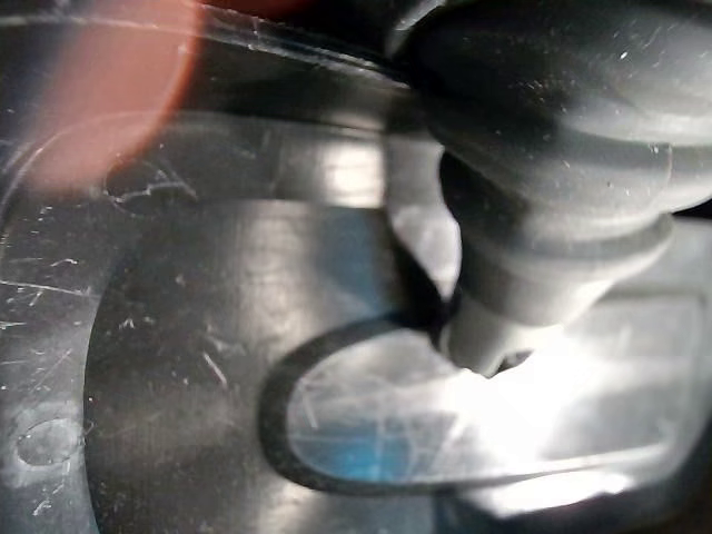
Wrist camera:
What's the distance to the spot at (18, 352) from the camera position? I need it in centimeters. Around 7.7 cm.
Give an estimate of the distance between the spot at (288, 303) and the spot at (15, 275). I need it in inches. Around 2.4 in.
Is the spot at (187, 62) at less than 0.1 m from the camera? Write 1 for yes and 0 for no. 1
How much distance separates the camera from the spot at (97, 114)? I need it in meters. Around 0.075 m.
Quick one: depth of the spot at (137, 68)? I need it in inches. Around 2.8 in.
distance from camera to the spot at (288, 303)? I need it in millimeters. Around 101 mm.
